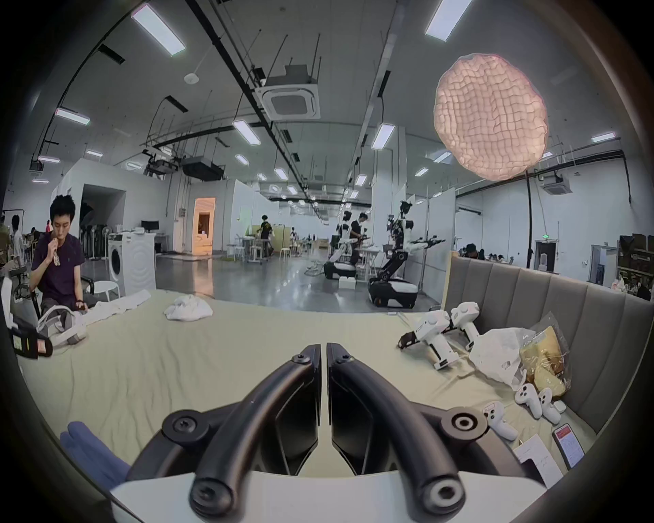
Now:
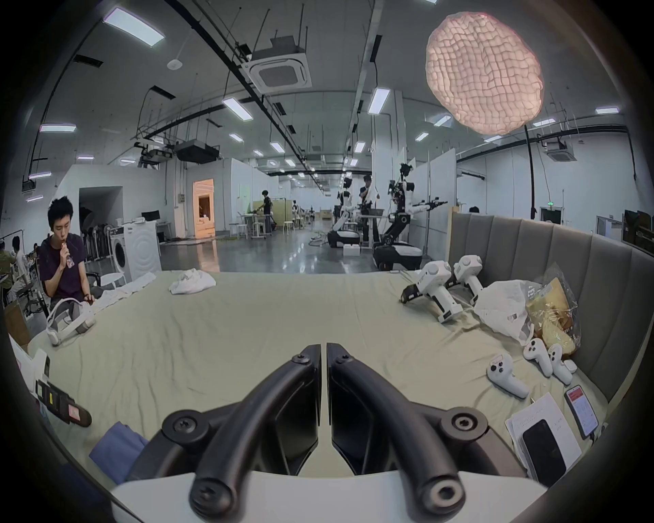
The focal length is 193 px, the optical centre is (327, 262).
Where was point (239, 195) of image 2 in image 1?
[239, 217]
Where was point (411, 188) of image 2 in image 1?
[410, 226]
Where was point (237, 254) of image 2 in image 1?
[232, 276]
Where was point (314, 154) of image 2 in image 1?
[316, 183]
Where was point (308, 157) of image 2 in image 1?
[310, 185]
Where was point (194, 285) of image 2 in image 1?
[190, 313]
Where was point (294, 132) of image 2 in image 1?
[298, 161]
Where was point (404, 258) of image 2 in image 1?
[400, 294]
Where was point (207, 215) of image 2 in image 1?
[205, 231]
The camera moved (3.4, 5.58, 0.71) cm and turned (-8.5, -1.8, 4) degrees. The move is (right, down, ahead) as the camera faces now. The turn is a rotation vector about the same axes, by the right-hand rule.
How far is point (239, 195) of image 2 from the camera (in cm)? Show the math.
Match in image 1: (239, 217)
Lens distortion: too large to triangulate
Estimated depth: about 657.1 cm
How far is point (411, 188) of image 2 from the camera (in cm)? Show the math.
Match in image 1: (410, 226)
Lens distortion: too large to triangulate
Estimated depth: about 226.4 cm
